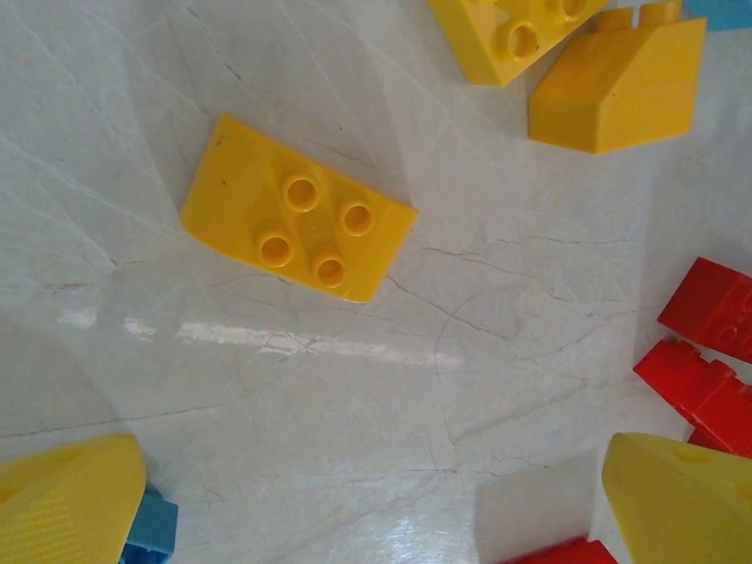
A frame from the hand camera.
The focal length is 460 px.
Q1. Straight-line distance, the four-stud yellow brick at pixel 300,223 to the yellow wedge at pixel 617,88? Reply in plain English.
A1. The actual distance between the four-stud yellow brick at pixel 300,223 and the yellow wedge at pixel 617,88 is close to 3.5 in.

Q2. Quick check: the four-stud yellow brick at pixel 300,223 wider than 2 in? Write 1 for yes and 0 for no.
A2. 0

Q3. Find the depth of the yellow wedge at pixel 617,88. Reply in plain English.
A3. Relative to the camera, the yellow wedge at pixel 617,88 sits at a depth of 4.6 in.

Q4. Whats the length of the four-stud yellow brick at pixel 300,223
Reply in plain English.
A4. The span of the four-stud yellow brick at pixel 300,223 along its longest direction is 2.3 in.

